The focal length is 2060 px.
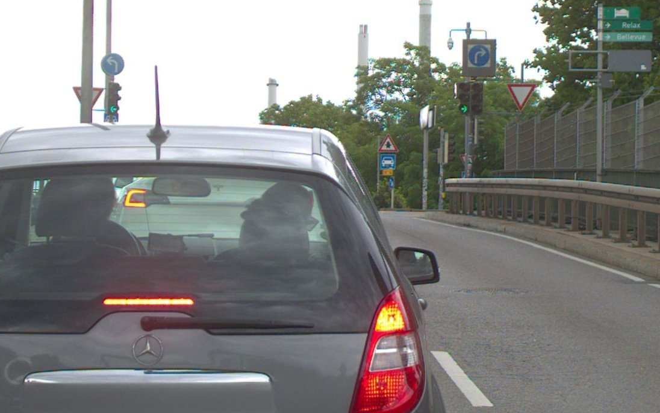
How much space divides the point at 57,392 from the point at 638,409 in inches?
276

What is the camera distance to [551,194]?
36552 mm

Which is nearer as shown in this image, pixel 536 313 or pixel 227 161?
pixel 227 161

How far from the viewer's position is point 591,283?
22.6 m

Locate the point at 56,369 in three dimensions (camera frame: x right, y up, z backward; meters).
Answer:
(-0.76, -0.45, -5.72)

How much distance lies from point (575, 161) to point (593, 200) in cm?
738

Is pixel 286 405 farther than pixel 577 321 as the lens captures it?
No

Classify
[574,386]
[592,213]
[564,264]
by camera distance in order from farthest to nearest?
1. [592,213]
2. [564,264]
3. [574,386]

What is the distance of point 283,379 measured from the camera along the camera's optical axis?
570 centimetres

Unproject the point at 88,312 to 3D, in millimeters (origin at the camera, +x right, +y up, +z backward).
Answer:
(-727, -315, -6217)

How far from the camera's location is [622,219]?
1189 inches

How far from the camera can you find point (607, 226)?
31564 mm

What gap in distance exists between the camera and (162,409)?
5.73 m

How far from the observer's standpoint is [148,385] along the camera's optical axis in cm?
569

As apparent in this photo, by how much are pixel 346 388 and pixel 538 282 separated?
55.5 ft

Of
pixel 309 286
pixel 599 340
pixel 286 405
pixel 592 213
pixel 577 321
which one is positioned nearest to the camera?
pixel 286 405

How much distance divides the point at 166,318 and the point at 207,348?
0.57 ft

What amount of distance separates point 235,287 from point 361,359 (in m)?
0.59

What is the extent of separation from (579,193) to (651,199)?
18.7 feet

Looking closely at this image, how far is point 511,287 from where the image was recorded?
21394 millimetres

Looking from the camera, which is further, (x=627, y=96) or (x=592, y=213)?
(x=627, y=96)

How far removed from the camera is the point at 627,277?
78.3 feet

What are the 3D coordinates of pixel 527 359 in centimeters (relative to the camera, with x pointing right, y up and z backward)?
(140, -108, -1466)
